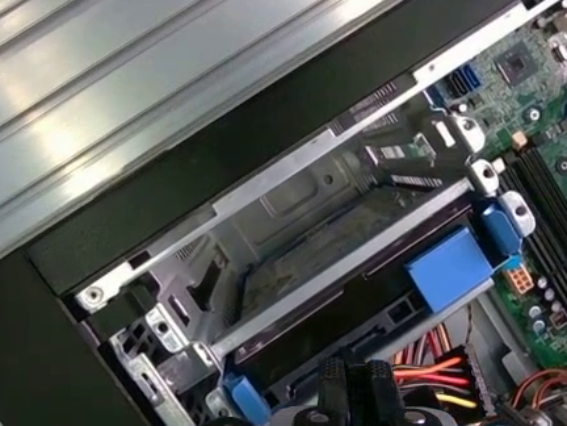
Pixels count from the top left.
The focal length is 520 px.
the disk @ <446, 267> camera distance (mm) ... 178
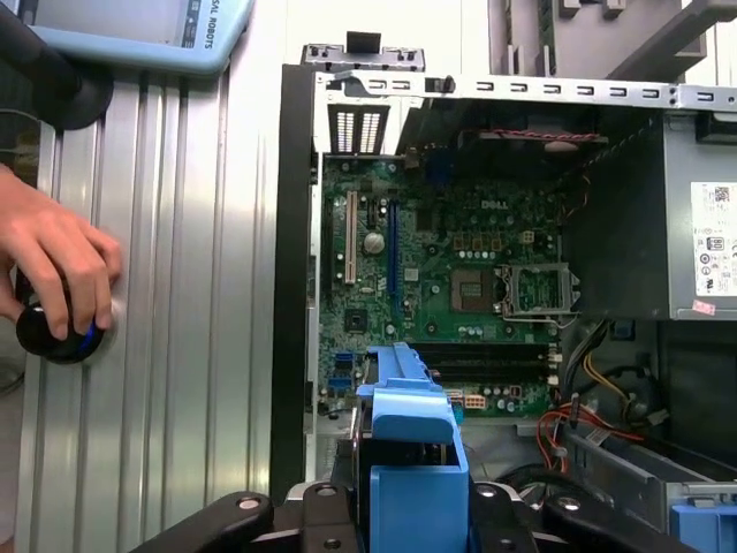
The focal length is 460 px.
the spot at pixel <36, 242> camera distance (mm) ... 372
